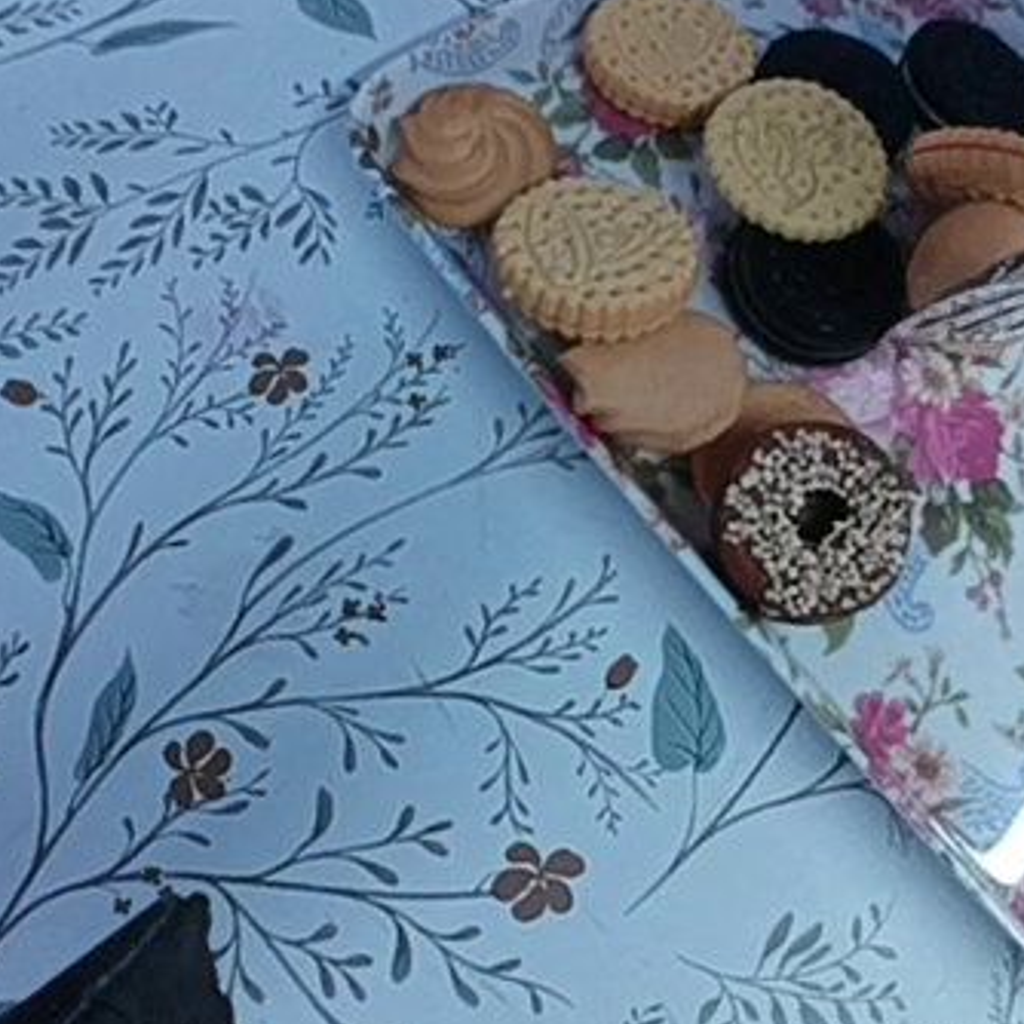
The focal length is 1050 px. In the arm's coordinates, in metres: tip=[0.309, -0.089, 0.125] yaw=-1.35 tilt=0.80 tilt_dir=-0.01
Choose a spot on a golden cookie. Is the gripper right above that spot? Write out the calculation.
Golden cookie: at (795, 157)
Where the gripper would land: (525, 872)
Gap right in the image ≈ 0.058 m
Gap up in the image ≈ 0.167 m
Image right, in the arm's axes = (cos(yaw), sin(yaw)) = (cos(-1.35), sin(-1.35)) = (0.219, -0.976)
Image up, in the arm's axes = (-sin(yaw), cos(yaw)) = (0.976, 0.219)
Move = gap right × image right + gap up × image up = 0.058 × (0.219, -0.976) + 0.167 × (0.976, 0.219) = (0.176, -0.020) m
Goal = tip + move = (0.309, -0.089) + (0.176, -0.020) = (0.485, -0.109) m
Distance to move = √(0.176² + (-0.020)²) = 0.177 m
Lined up (within 0.02 m)? 0.177 ≥ 0.02, so no
